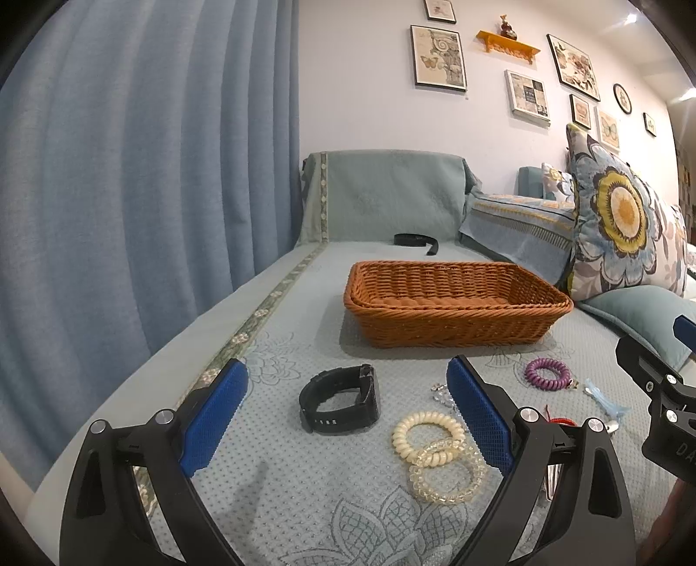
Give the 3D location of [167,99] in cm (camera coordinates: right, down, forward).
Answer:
(-35.8, -37.5, 33.8)

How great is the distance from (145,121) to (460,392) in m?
0.595

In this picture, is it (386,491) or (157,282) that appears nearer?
(386,491)

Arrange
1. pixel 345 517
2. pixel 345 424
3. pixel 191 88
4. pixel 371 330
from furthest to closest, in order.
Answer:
1. pixel 191 88
2. pixel 371 330
3. pixel 345 424
4. pixel 345 517

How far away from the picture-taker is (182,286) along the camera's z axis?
472 mm

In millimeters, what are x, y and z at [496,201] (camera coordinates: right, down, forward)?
(582, -338, 890)

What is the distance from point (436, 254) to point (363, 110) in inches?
36.62

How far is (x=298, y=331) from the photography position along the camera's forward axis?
35.3 cm

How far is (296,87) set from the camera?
1112 mm

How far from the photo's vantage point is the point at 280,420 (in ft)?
0.655

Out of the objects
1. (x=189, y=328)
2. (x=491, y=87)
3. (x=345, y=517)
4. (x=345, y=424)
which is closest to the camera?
(x=345, y=517)

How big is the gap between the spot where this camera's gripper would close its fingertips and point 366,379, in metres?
0.075

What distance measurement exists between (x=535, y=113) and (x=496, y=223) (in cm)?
103.4

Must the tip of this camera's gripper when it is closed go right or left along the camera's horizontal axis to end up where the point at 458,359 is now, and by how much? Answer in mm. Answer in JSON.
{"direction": "right", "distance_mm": 47}

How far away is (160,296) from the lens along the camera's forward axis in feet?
1.386

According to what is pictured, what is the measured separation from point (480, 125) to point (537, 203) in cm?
82.8

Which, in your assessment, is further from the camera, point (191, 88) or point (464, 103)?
point (464, 103)

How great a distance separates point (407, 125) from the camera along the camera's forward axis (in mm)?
1202

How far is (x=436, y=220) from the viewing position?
114.8cm

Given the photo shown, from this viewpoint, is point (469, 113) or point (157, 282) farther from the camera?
point (469, 113)

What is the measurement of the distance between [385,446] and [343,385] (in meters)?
0.073

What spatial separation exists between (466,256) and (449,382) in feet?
2.697

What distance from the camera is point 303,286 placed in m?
0.535

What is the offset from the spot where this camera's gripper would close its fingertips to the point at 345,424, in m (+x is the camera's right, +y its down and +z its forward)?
(-0.002, 0.066, 0.050)

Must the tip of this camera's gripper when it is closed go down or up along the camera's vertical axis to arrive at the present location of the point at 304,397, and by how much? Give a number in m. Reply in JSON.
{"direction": "down", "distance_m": 0.052}

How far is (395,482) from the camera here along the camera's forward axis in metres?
0.141

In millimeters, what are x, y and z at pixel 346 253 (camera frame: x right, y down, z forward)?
(-2, -115, 882)
